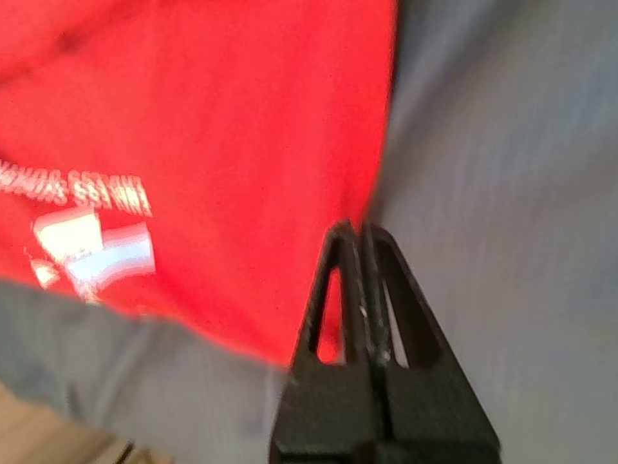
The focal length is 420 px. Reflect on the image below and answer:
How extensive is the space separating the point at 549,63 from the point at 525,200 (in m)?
0.04

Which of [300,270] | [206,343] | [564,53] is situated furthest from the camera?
[206,343]

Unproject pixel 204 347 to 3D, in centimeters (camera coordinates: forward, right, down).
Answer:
(25.5, -6.4, 7.1)

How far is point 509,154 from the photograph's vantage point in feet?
0.44

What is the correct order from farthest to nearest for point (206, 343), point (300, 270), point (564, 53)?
point (206, 343), point (300, 270), point (564, 53)

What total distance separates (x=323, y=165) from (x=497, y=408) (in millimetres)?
122

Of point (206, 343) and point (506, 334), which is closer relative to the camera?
point (506, 334)

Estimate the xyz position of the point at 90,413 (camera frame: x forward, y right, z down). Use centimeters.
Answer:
(36.5, -19.1, 15.9)

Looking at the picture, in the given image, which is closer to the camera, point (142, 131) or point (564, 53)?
point (564, 53)

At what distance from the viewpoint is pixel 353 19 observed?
130mm

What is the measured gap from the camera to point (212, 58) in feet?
0.51

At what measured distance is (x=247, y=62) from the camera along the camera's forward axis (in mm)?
150

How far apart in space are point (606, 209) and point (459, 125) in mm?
53

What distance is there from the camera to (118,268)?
0.731ft

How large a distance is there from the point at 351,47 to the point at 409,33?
1.8 centimetres

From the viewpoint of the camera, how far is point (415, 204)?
0.15 metres

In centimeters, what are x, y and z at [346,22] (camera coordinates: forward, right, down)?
(13.0, 1.2, -6.6)

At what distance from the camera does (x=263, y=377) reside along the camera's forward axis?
241 mm

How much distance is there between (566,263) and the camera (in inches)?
5.31

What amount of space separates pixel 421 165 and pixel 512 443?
0.404 ft

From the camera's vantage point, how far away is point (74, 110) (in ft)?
0.65

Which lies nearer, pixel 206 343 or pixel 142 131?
pixel 142 131

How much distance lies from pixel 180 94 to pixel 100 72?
0.04 meters
